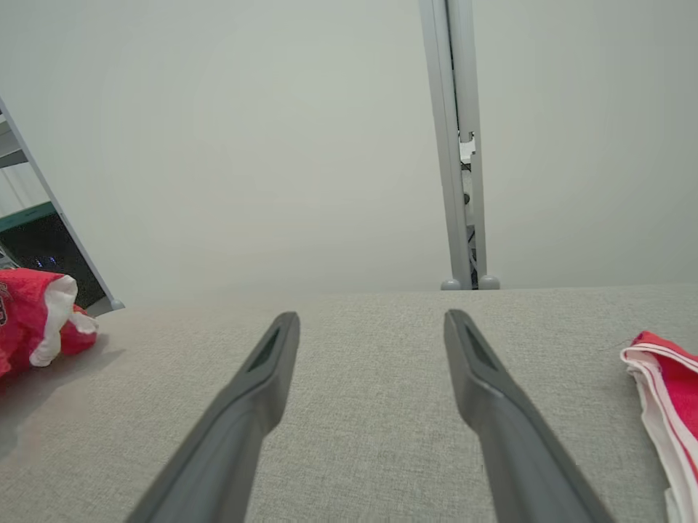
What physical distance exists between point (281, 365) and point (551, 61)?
0.599 meters

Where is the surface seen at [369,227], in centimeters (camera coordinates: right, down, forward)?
(4.0, -6.4, 69.5)

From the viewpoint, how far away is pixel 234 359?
351mm

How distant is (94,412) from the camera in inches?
12.69

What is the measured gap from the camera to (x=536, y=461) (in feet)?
0.188

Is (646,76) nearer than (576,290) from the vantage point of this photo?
No

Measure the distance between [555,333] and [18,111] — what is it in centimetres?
117.4

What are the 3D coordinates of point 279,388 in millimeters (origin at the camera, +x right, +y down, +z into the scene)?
(-16, 30, 82)

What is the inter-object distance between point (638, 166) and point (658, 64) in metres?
0.134

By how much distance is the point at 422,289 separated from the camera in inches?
28.14

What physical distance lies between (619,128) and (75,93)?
1.014 meters

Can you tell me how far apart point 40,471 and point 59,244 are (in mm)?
1844

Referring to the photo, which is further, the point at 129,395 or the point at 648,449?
the point at 129,395

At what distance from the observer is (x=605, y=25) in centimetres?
46.5

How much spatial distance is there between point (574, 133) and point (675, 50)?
146 millimetres

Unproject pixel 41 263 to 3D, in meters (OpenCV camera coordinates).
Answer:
(-1.364, 0.009, 1.616)

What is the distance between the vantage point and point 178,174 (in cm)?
79.0

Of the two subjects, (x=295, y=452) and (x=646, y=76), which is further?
(x=646, y=76)

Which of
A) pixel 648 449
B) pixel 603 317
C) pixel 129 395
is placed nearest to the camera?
pixel 648 449

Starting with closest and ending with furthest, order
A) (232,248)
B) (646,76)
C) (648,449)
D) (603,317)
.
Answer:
(648,449), (603,317), (646,76), (232,248)

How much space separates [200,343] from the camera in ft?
1.334

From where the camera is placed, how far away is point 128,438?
0.917 feet

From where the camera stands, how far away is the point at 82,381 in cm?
38.4
